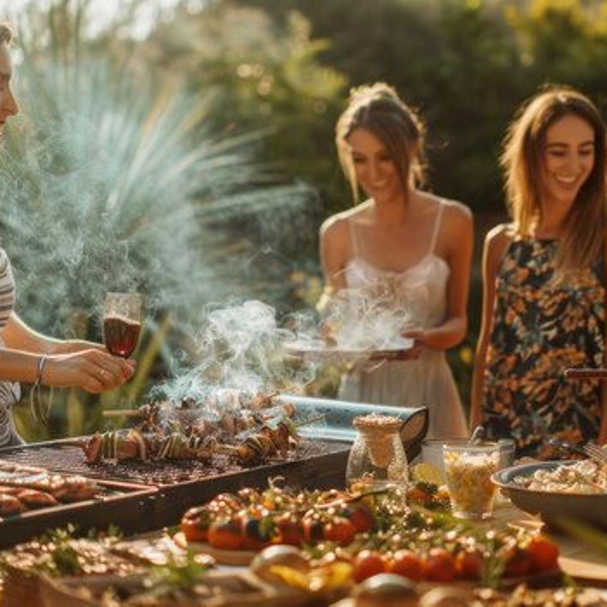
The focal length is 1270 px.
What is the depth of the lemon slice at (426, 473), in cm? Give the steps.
Endpoints: (410, 470), (442, 476)
Real size: about 8.3 cm
Size in pixels = sqrt((442 - 410)^2 + (476 - 470)^2) = 33 px
Distance = focal length * real size / size in pixels = 1270 * 8.3 / 33 = 319.4 cm
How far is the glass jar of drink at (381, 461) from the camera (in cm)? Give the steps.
Endpoints: (399, 417), (399, 497)
Real size: about 19.7 cm
Size in pixels = 497 - 417 = 80 px
Distance = focal length * real size / size in pixels = 1270 * 19.7 / 80 = 312.7 cm
